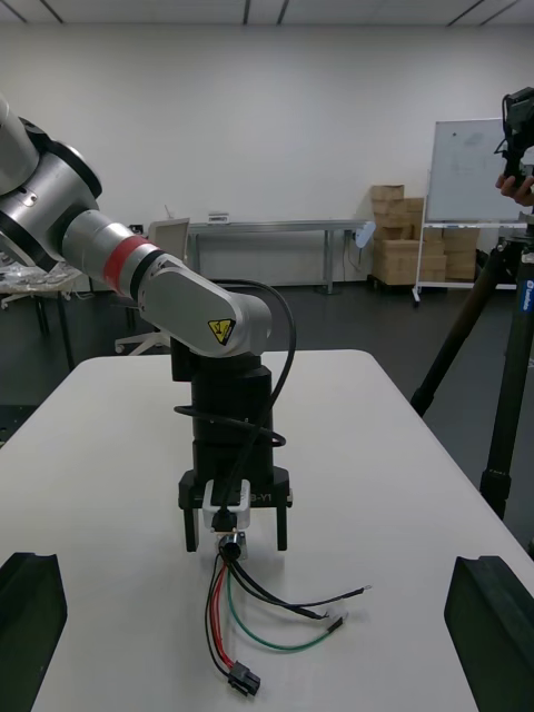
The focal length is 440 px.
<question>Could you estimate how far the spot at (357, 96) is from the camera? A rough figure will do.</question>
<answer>480 cm</answer>
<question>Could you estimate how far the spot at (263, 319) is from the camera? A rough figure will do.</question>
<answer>46 cm</answer>
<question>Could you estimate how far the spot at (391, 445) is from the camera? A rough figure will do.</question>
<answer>72 cm</answer>
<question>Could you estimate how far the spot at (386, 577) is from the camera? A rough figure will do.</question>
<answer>46 cm</answer>
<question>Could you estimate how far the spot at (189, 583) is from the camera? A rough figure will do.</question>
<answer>46 cm</answer>
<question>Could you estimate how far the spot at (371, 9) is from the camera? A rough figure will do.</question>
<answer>433 cm</answer>
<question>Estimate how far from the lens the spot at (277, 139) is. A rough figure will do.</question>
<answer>491 cm</answer>
